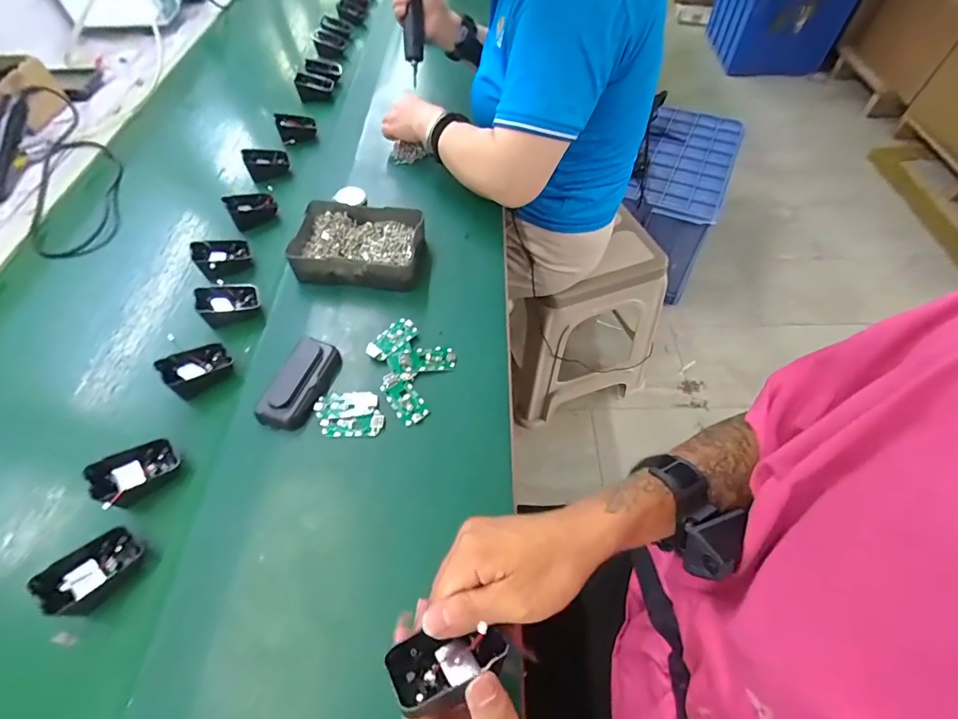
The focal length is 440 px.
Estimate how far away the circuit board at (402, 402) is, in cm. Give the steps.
Endpoints: (388, 373), (420, 422)
Physical span ≈ 6.4 cm
Span in the image = √((420 - 388)² + (422 - 373)²) = 59 px
Distance = focal length · physical span / span in the image = 440 · 6.4 / 59 = 47.7 cm
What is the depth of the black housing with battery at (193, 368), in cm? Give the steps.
Endpoints: (165, 384), (225, 348)
Physical span ≈ 7.8 cm
Span in the image = √((225 - 165)² + (384 - 348)²) = 70 px
Distance = focal length · physical span / span in the image = 440 · 7.8 / 70 = 49.0 cm
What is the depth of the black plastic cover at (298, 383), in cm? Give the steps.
Endpoints: (328, 343), (272, 427)
Physical span ≈ 11.0 cm
Span in the image = √((328 - 272)² + (427 - 343)²) = 101 px
Distance = focal length · physical span / span in the image = 440 · 11.0 / 101 = 47.9 cm
